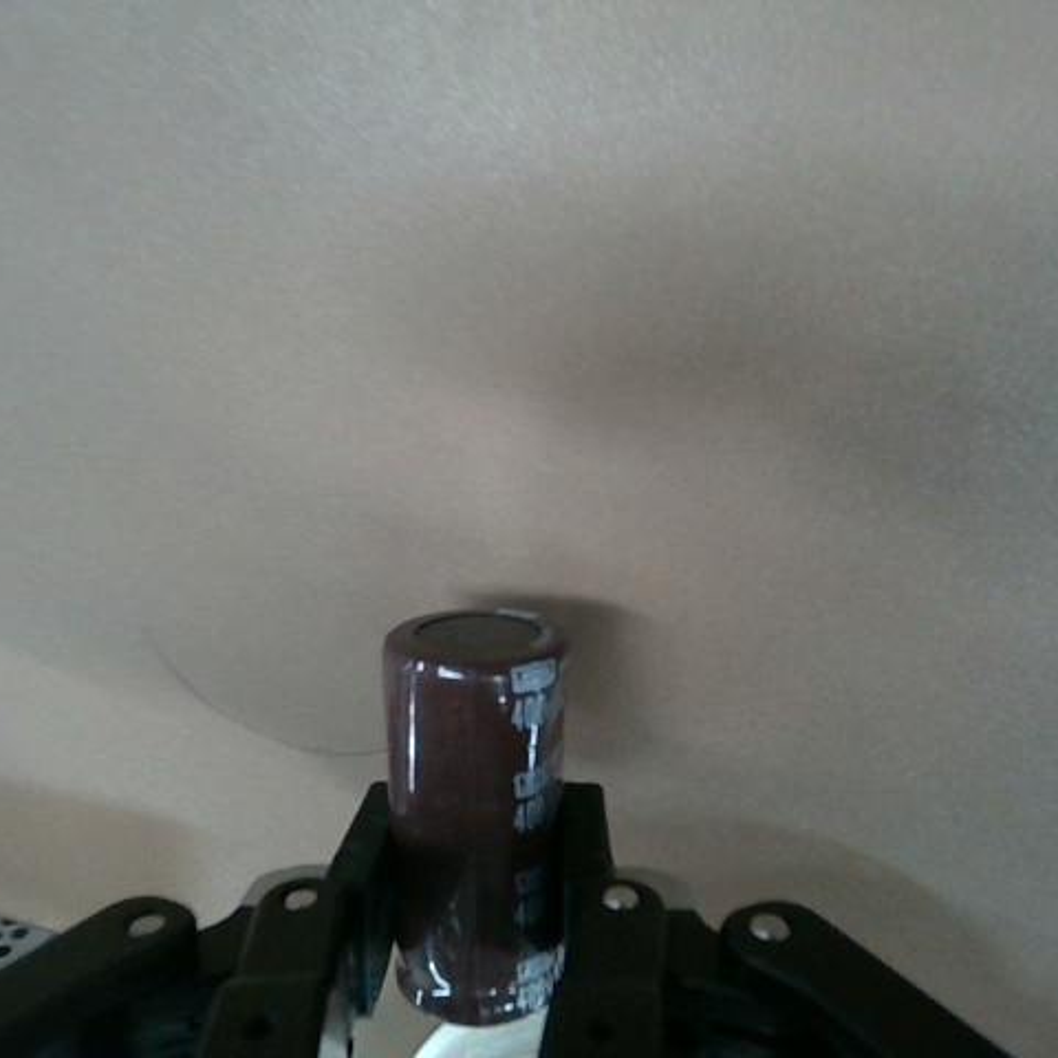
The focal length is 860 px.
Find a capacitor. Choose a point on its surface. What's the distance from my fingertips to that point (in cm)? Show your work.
Where the fingertips would meet: pixel (482, 861), depth ≈ 16.4 cm
Capacitor: pixel (477, 805), depth ≈ 13.2 cm
Forward = object depth - fingertip depth = 13.2 - 16.4 = -3.2 cm
Right of the fingertips ≈ 0.1 cm
Down from the fingertips ≈ -2.1 cm
Total distance = √(forward² + right² + down²) = √((-3.2)² + 0.1² + (-2.1)²) = 3.8 cm
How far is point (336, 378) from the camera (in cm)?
15.1
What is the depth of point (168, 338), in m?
0.155
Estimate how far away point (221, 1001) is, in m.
0.089
